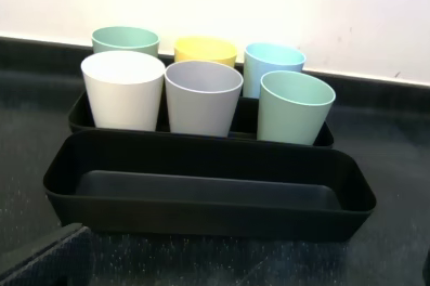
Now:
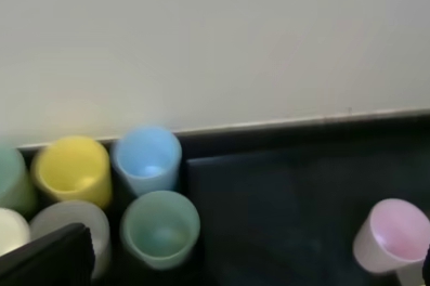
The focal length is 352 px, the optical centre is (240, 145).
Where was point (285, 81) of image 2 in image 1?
[405, 20]
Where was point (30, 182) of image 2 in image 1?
hidden
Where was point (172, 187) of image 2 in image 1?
hidden
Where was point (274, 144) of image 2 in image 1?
[382, 103]
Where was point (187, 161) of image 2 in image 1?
hidden
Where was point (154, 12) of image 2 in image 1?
out of view
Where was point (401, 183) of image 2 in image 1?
out of view
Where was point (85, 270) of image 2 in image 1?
on the gripper
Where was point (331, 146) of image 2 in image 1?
out of view
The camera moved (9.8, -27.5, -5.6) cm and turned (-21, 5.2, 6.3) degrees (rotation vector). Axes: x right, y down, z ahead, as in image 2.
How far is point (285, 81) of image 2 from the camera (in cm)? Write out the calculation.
Match in image 1: (405, 20)
Lens distortion: small
Without the rotation = (405, 20) rotated by (21, -5.2, -6.3) degrees = (377, -167)
Shift in y = -167 - 81 = -248 px
Pixels from centre = -167 - 145 = -312 px
Depth = (focal length * move down - pixels from centre * move ahead) / shift = (352 * (-27.5) - (-312) * (-5.6)) / (-248) = (-9680 - 1747.2) / (-248) = -11427.2 / (-248) = 46.1 cm
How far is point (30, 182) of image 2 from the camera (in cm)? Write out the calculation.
Match in image 1: hidden, so can't triangulate
Depth ≈ 43.5 cm
